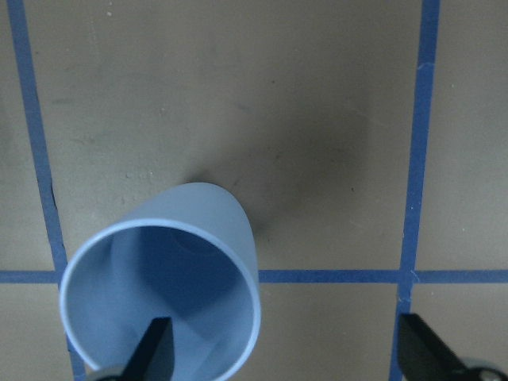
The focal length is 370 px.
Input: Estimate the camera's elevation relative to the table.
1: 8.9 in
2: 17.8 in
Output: 1
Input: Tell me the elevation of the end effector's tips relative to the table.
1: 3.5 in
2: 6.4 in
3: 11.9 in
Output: 1
